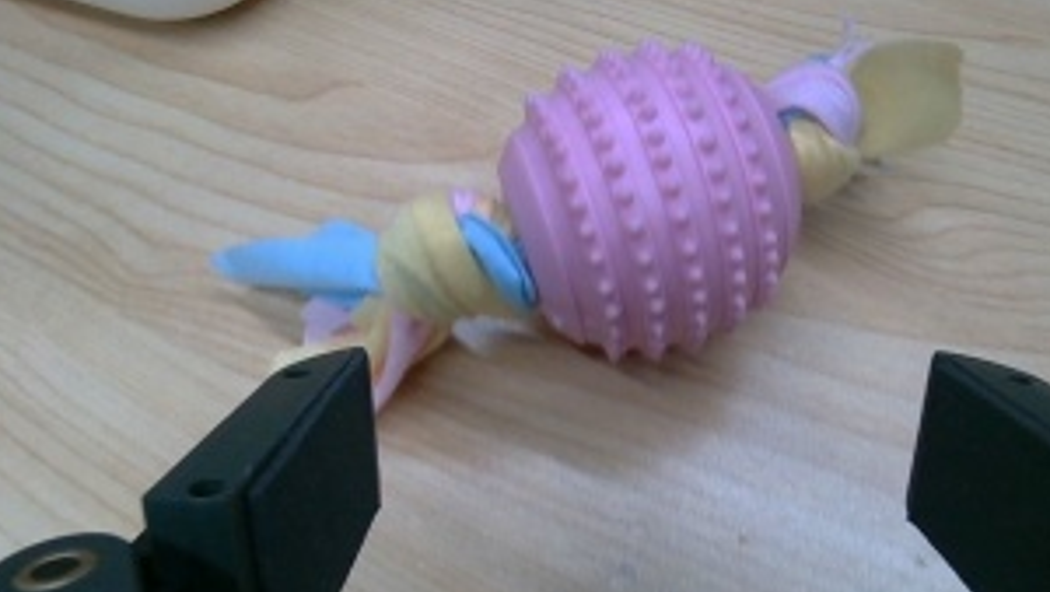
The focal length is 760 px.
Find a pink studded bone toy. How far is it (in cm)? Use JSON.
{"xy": [666, 166], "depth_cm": 11.9}
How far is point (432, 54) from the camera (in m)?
0.21
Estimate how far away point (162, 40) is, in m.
0.21
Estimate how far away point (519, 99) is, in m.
0.20
